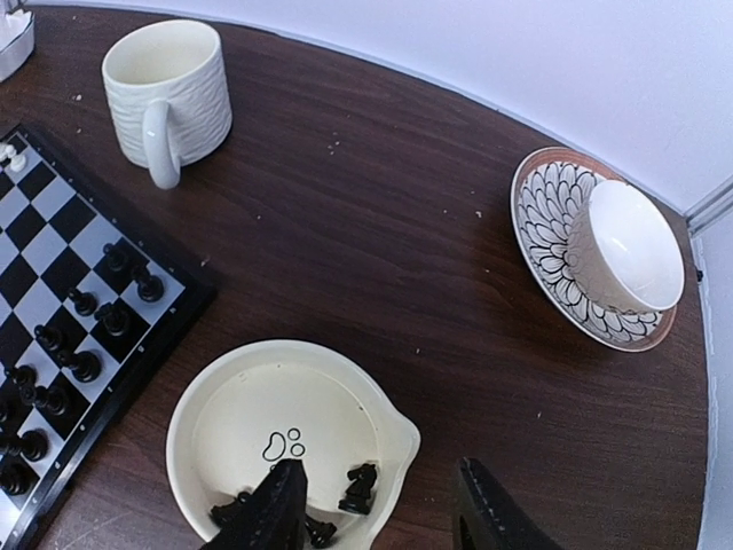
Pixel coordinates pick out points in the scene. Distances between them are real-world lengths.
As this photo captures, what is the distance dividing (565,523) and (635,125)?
439 millimetres

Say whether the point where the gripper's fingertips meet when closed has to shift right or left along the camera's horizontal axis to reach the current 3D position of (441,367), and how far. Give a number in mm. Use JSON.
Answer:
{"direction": "right", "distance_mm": 46}

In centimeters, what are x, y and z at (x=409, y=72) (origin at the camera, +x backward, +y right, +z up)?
(-41.5, 4.4, 23.4)

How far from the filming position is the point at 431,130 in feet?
1.18

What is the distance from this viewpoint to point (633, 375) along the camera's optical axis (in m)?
0.29

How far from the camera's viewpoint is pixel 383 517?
0.17m

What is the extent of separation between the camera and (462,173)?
34.3 centimetres

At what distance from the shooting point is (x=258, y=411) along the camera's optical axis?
0.21 meters

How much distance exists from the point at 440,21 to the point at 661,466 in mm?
502

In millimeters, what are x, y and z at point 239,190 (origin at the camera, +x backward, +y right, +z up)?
(-283, -102, 62)

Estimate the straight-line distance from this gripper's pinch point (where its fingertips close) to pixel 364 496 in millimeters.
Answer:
126

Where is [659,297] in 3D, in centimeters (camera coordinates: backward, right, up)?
(-25.4, 23.1, -2.0)

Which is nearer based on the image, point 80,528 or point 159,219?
point 80,528

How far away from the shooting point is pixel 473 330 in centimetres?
27.7

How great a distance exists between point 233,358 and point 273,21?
408 mm

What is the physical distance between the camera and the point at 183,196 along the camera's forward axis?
0.27 meters

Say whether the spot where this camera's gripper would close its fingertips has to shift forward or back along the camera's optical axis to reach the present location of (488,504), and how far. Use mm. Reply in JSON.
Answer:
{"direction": "back", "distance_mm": 24}

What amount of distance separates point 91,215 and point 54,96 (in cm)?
20.2

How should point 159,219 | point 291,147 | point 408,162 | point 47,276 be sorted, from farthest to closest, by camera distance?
point 408,162 > point 291,147 > point 159,219 > point 47,276

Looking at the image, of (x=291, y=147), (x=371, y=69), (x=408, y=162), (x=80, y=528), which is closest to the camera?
(x=80, y=528)

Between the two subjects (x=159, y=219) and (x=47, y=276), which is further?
(x=159, y=219)

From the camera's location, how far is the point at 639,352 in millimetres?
306

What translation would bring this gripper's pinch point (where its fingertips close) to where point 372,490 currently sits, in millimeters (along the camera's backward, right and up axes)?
(-111, -1, -74)

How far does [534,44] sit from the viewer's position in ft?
1.14

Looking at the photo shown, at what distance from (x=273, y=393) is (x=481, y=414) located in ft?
0.46

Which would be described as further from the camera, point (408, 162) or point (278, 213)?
point (408, 162)

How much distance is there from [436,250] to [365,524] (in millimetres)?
202
